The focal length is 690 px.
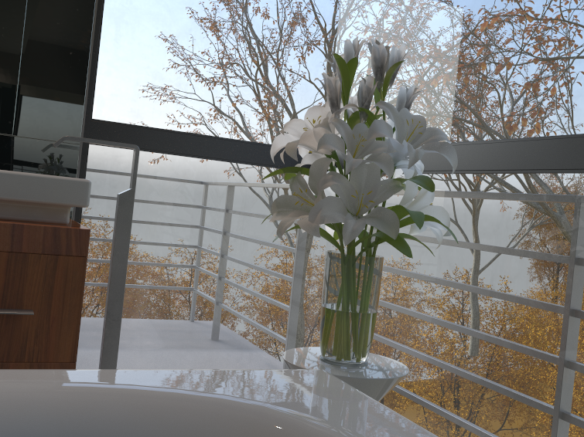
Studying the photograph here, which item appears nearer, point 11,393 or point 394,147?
point 11,393

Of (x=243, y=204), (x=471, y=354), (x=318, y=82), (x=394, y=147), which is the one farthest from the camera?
(x=471, y=354)

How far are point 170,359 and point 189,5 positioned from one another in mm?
3971

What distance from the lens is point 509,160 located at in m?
1.84

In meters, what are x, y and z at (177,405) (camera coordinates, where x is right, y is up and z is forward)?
(-0.19, -0.31, 1.13)

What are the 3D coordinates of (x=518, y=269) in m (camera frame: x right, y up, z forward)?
(1.21, -0.27, 3.67)

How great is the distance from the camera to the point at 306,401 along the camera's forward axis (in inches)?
46.8

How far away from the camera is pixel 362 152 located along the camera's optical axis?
1.55 m

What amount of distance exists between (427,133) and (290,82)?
408cm

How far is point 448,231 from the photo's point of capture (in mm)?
1598

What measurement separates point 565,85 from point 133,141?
1315 cm

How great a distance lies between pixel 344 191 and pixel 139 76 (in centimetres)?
380

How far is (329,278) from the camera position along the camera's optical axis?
1.62 m

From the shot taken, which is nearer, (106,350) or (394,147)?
(394,147)

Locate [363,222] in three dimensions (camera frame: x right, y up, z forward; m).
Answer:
(0.15, -0.01, 1.49)

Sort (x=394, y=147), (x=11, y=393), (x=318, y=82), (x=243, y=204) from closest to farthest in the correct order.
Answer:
(x=11, y=393) → (x=394, y=147) → (x=243, y=204) → (x=318, y=82)

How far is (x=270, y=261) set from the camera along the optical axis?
215 inches

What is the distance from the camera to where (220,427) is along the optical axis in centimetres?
110

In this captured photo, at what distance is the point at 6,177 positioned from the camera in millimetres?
2006

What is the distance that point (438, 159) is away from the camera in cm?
213

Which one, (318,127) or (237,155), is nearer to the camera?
(318,127)

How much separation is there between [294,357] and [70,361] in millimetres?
786

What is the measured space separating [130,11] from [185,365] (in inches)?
162
